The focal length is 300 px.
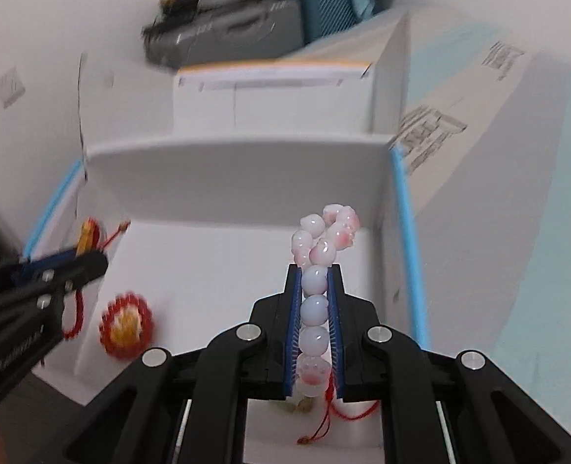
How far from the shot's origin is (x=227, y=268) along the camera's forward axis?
32.0cm

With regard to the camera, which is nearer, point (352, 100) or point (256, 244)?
point (256, 244)

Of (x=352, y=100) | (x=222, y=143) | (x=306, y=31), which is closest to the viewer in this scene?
(x=222, y=143)

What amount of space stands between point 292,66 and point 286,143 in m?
0.259

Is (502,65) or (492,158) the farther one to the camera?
(502,65)

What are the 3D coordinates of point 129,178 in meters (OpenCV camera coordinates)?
(-0.180, -0.057, 0.311)

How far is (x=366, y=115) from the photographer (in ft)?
1.424

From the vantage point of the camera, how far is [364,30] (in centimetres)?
76.7

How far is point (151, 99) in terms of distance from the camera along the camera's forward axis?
16.13 inches

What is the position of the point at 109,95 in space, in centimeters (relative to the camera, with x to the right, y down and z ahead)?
(-23.3, -16.8, 31.6)

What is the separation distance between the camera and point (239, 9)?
2.246ft

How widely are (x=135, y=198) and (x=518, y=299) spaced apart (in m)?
0.449

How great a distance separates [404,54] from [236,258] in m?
0.260

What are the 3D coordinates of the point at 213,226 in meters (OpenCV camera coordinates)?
(-0.086, -0.006, 0.356)

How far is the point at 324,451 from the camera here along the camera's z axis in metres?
0.200

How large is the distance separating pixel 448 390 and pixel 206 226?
13.02 inches

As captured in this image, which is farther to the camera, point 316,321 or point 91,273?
point 91,273

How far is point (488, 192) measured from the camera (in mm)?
341

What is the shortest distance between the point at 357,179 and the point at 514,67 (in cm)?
76.4

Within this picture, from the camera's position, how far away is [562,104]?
18.22 inches

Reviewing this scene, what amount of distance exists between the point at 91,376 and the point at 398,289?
322 mm

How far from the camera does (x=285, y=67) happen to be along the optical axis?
0.429 meters

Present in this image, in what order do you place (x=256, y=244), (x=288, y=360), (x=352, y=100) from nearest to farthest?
(x=288, y=360) → (x=256, y=244) → (x=352, y=100)
